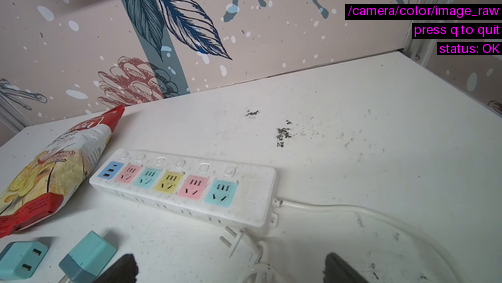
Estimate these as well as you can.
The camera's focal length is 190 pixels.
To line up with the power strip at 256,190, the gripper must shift right.
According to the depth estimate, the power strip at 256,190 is 22.9cm from the camera.
